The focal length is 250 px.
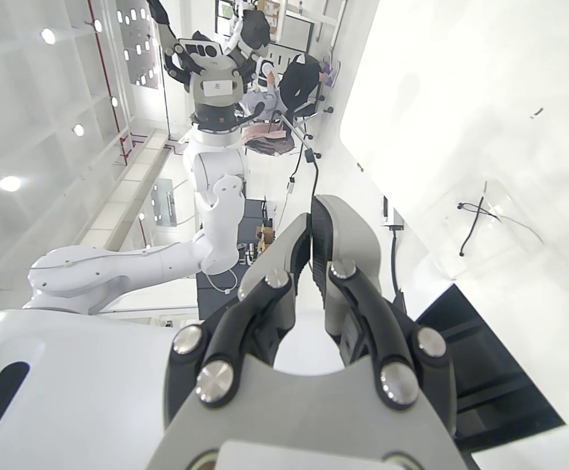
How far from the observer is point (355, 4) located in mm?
1929

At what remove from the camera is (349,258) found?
0.100m

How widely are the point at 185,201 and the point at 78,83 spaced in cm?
283.1

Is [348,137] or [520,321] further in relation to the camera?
[348,137]

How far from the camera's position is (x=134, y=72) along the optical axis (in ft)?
18.671

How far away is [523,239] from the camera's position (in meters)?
0.227

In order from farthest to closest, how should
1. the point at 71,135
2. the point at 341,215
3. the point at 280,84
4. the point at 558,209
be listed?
the point at 71,135, the point at 280,84, the point at 558,209, the point at 341,215

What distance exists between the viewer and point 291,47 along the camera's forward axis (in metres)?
3.058

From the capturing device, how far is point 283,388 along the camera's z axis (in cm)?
6.2

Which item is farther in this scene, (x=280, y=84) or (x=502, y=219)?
(x=280, y=84)

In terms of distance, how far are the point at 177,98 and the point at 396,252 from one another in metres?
6.648

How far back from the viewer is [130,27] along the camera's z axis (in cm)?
521.6

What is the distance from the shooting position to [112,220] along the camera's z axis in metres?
5.353

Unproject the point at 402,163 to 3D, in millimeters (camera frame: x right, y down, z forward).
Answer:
(215, -129, 406)

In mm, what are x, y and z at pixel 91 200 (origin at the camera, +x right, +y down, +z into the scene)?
(-3933, -769, 5474)

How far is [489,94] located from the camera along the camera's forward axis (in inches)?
10.02

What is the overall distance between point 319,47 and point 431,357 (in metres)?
3.561

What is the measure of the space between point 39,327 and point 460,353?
0.836m

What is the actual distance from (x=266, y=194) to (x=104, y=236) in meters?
3.230

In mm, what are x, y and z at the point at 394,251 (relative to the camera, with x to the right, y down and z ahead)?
(660, 91, 1395)

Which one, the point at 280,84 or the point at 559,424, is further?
the point at 280,84

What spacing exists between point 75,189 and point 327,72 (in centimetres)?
526.0

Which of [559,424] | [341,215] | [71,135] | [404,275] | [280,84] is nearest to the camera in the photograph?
[341,215]
